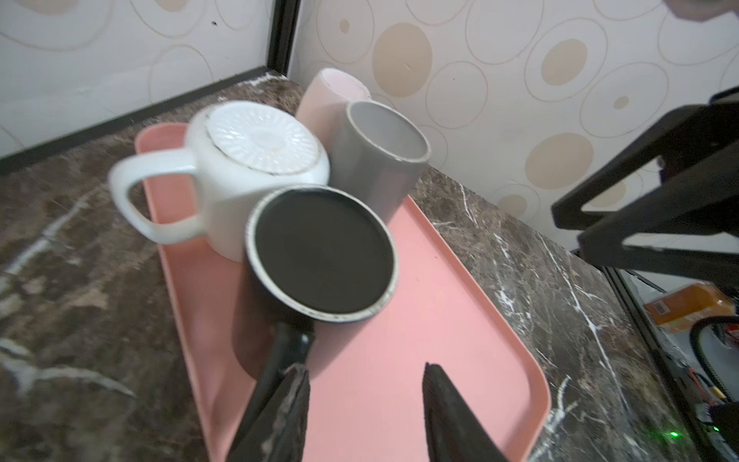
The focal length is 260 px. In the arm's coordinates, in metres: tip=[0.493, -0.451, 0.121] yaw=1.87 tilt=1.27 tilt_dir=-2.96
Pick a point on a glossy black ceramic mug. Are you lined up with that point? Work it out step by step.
Glossy black ceramic mug: at (319, 270)
Spot straight below the gripper: (304, 434)
Offset right in the picture ≈ -0.022 m (measured parallel to the ground, though from here the point appears right of the landing spot)
Offset up in the picture ≈ 0.042 m
Picture right, in the arm's axes = (cos(yaw), sin(yaw)) = (cos(1.87), sin(1.87)) = (-0.295, 0.956)
Picture up, in the arm's axes = (-sin(yaw), cos(yaw)) = (-0.956, -0.295)
Move = offset right · picture right + offset up · picture up = -0.022 · (-0.295, 0.956) + 0.042 · (-0.956, -0.295) = (-0.034, -0.033) m
Target = tip + move = (0.493, -0.451) + (-0.034, -0.033) = (0.459, -0.484) m
Distance to move = √((-0.034)² + (-0.033)²) = 0.047 m
Lined up (within 0.02 m)? 0.047 ≥ 0.02, so no
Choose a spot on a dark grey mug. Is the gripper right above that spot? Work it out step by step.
Dark grey mug: at (381, 153)
Spot straight below the gripper: (304, 434)
Offset right in the picture ≈ 0.006 m
Offset up in the picture ≈ 0.128 m
Picture right, in the arm's axes = (cos(yaw), sin(yaw)) = (cos(1.87), sin(1.87)) = (-0.295, 0.956)
Picture up, in the arm's axes = (-sin(yaw), cos(yaw)) = (-0.956, -0.295)
Move = offset right · picture right + offset up · picture up = 0.006 · (-0.295, 0.956) + 0.128 · (-0.956, -0.295) = (-0.124, -0.032) m
Target = tip + move = (0.493, -0.451) + (-0.124, -0.032) = (0.369, -0.483) m
Distance to move = √((-0.124)² + (-0.032)²) = 0.128 m
Lined up (within 0.02 m)? 0.128 ≥ 0.02, so no
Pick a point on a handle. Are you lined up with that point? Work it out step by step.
Handle: at (173, 161)
Spot straight below the gripper: (304, 434)
Offset right in the picture ≈ -0.107 m
Offset up in the picture ≈ 0.097 m
Picture right, in the arm's axes = (cos(yaw), sin(yaw)) = (cos(1.87), sin(1.87)) = (-0.295, 0.956)
Picture up, in the arm's axes = (-sin(yaw), cos(yaw)) = (-0.956, -0.295)
Move = offset right · picture right + offset up · picture up = -0.107 · (-0.295, 0.956) + 0.097 · (-0.956, -0.295) = (-0.061, -0.131) m
Target = tip + move = (0.493, -0.451) + (-0.061, -0.131) = (0.432, -0.582) m
Distance to move = √((-0.061)² + (-0.131)²) = 0.145 m
Lined up (within 0.02 m)? 0.145 ≥ 0.02, so no
